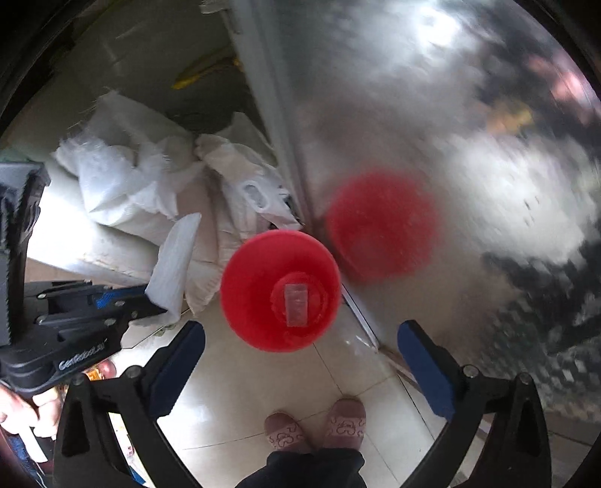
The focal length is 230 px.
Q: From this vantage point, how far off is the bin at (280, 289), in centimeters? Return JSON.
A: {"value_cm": 59.9}
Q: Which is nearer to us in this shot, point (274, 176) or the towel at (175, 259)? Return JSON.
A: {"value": "towel at (175, 259)"}
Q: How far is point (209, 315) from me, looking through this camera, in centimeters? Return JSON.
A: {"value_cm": 64.8}
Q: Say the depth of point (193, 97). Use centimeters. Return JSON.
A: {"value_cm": 28.9}
